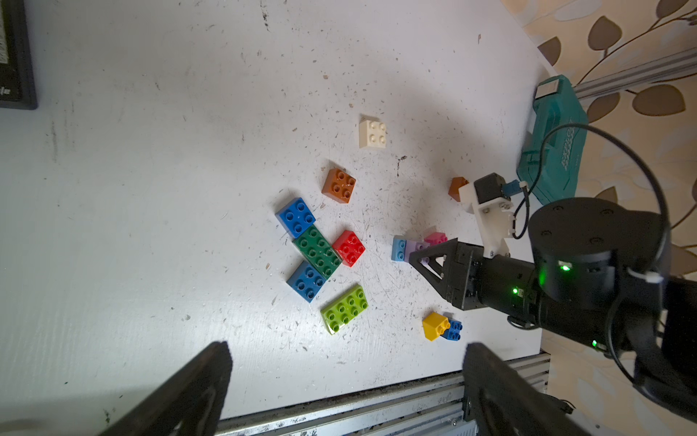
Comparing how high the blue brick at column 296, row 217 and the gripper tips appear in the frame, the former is higher.
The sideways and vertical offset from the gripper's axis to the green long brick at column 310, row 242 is 43mm to the left and 67mm down.
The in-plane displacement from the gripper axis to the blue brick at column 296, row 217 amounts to 56mm to the left and 33mm down.
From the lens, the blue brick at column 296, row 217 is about 269mm away.
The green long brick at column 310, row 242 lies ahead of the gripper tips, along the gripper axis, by 184mm.
